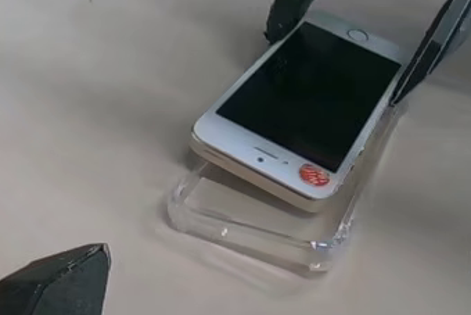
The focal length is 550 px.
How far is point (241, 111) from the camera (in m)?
0.204
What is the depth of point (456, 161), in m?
0.219
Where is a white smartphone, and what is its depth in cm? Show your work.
Location: (291, 128)
Opposite edges: (247, 71), (367, 140)
Apparent span = sqrt((367 - 247)**2 + (140 - 71)**2) = 138 px
True span ~ 5.6 cm
Distance from the camera = focal length * true span / apparent span = 550 * 5.6 / 138 = 22.3 cm
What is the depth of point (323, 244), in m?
0.175
